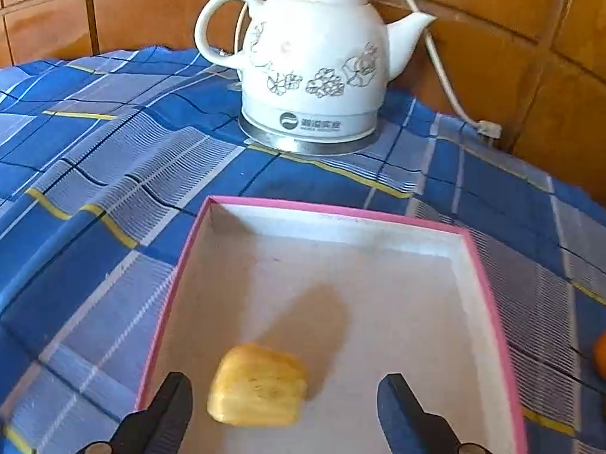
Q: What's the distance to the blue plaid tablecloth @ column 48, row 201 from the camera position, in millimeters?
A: 263
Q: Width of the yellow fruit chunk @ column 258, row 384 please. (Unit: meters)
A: 0.043
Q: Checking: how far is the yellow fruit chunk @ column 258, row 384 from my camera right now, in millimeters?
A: 159
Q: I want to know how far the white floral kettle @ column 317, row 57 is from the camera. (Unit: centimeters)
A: 26.8
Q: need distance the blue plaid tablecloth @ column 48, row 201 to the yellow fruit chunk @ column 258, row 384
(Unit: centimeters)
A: 24.6
